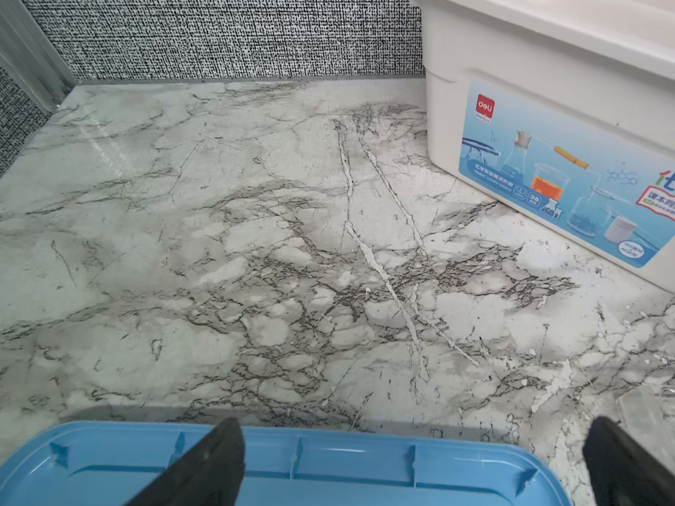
Along the camera's viewing axis, pixel <651, 377> is 8.5 inches out.
Looking through the camera, the blue lid seen at <277, 490> is about 8.8 inches away.
Judging by eye, pixel <185, 156> is 16.4 inches from the camera.
The distance from the camera to pixel <39, 373> is 11.9 inches.
